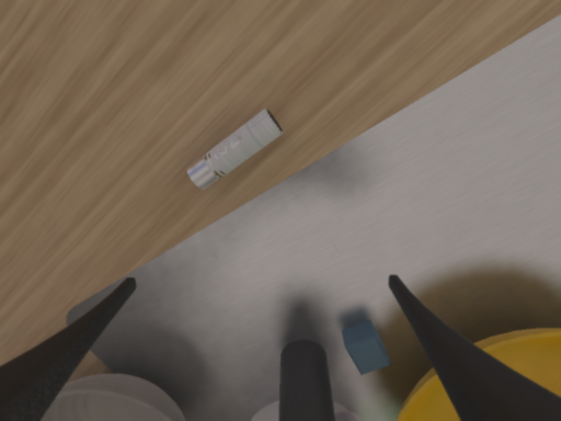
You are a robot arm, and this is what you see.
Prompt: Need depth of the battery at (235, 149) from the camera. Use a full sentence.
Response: The distance between the lens and the battery at (235, 149) is 6.4 inches.

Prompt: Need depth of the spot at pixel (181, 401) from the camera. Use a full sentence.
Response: The distance between the lens and the spot at pixel (181, 401) is 9.6 inches.

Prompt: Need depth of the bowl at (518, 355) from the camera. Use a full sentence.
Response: The distance between the lens and the bowl at (518, 355) is 8.6 inches.

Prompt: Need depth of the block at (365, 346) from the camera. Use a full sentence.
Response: The distance between the lens and the block at (365, 346) is 7.9 inches.

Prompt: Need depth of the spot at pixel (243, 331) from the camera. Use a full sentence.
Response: The distance between the lens and the spot at pixel (243, 331) is 8.6 inches.

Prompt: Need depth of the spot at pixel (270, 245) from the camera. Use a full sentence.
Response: The distance between the lens and the spot at pixel (270, 245) is 7.7 inches.

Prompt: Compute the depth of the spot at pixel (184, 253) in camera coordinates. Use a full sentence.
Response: The camera sees the spot at pixel (184, 253) at a depth of 7.8 inches.

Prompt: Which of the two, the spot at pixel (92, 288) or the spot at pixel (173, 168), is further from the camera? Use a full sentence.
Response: Of the spot at pixel (92, 288) and the spot at pixel (173, 168), the more distant from the viewpoint is the spot at pixel (92, 288).

